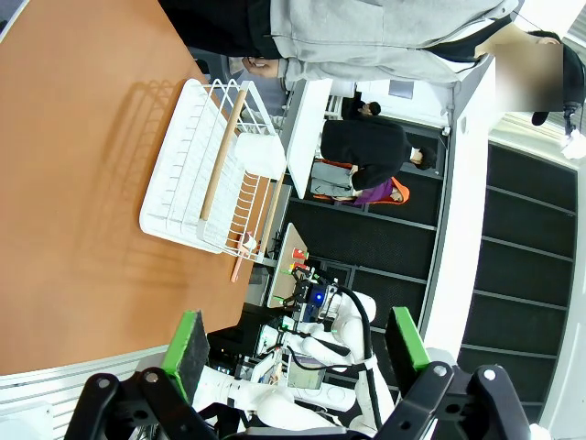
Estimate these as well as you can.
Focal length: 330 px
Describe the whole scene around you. The view is turned on its side, with a white wire dish rack holding a few items on a wood-coloured table. A person in a grey top and dark cap stands by the table, and more people are in the room behind. White robotic equipment is in the background, and the green-tipped jaws of a gripper reach in from the edge.
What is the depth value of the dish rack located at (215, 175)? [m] 0.66 m
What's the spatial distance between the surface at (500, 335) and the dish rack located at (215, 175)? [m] 4.57 m
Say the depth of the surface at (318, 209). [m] 4.67 m
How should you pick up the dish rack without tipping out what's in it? Grip it firmly by its frame and keep it level as you lift it slowly.
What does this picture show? It shows a sideways view of a white dish rack on a wood-coloured table, with people and robotic equipment in the room beyond and a gripper in the foreground.
